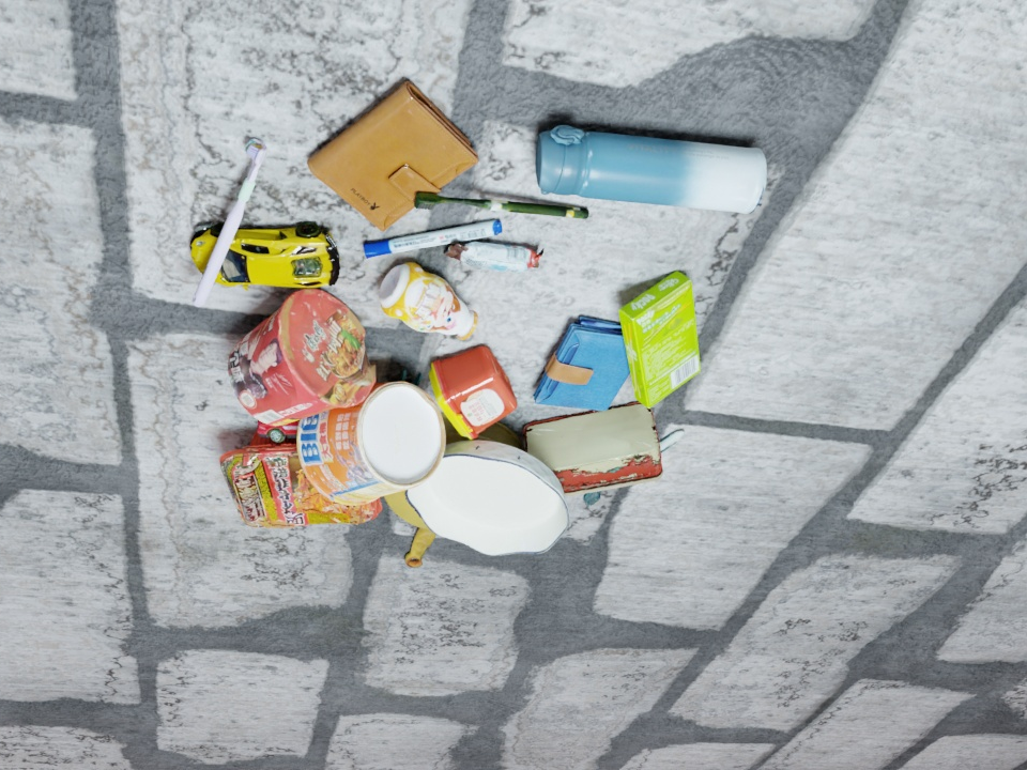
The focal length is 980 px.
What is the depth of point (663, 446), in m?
1.33
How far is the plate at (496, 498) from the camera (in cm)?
122.4
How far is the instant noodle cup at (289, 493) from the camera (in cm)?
125.7
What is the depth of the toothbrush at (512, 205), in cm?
98.1
